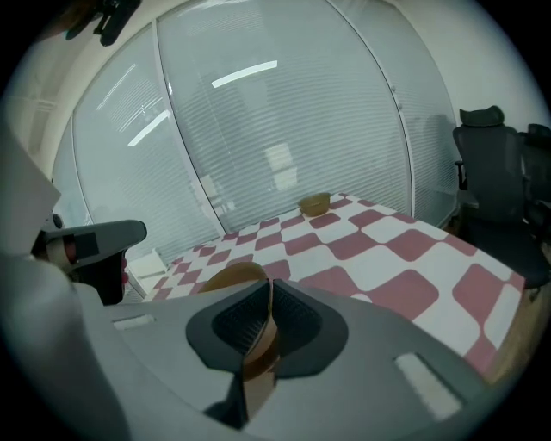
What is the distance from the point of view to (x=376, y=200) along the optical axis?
565 millimetres

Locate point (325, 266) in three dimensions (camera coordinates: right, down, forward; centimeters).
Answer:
(9.1, 8.8, 21.2)

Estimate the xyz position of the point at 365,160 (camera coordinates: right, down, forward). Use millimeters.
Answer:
(417, -255, 499)

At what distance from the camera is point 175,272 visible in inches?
15.10

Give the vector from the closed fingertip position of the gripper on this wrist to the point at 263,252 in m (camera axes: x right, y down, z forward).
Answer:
(-0.019, 0.040, 0.218)

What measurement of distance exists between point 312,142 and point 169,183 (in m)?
0.64

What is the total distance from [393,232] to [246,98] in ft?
2.07

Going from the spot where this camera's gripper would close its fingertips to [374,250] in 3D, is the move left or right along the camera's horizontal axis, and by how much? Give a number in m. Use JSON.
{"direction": "right", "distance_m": 0.184}

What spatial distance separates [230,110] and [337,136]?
44.3cm

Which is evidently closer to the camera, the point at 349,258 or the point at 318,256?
the point at 349,258

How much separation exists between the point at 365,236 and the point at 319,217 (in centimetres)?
16.4

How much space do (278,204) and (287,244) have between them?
0.848ft

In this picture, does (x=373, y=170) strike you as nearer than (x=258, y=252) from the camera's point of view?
No

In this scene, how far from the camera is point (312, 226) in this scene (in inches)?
13.85

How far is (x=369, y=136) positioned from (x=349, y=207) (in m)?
0.40

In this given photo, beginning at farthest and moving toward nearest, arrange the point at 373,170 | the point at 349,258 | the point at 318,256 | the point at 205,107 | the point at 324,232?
the point at 373,170, the point at 205,107, the point at 324,232, the point at 318,256, the point at 349,258

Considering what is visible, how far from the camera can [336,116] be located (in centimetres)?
43.4

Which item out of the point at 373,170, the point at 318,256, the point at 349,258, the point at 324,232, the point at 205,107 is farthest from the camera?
the point at 373,170

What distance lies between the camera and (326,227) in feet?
1.05

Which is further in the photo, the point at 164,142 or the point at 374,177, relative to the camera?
the point at 374,177

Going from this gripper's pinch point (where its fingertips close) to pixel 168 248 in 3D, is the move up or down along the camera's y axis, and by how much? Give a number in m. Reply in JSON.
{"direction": "down", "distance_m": 0.119}

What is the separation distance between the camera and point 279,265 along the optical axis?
26.0cm

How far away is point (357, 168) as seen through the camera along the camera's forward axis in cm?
51.1

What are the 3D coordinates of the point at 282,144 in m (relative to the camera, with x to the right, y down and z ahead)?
(0.034, -0.282, 0.471)

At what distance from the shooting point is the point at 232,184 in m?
0.51

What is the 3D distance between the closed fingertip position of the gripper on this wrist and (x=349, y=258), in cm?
17.2

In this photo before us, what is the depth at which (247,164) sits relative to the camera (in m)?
0.49
